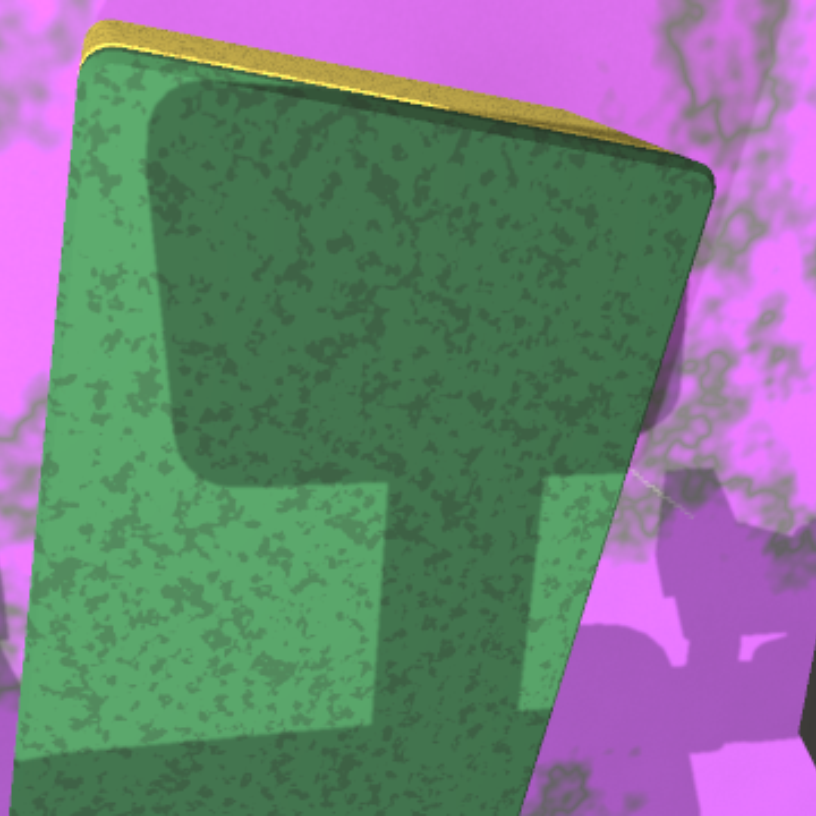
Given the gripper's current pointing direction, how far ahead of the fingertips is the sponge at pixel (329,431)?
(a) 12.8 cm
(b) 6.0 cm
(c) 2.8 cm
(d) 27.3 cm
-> c
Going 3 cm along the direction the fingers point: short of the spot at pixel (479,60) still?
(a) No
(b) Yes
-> b
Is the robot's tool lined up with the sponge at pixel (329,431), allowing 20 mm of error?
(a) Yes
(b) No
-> a
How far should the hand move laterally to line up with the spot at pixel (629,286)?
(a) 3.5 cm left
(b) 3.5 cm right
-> b
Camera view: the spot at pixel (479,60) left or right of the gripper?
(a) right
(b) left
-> a
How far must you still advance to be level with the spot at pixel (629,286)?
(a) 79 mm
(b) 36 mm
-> b
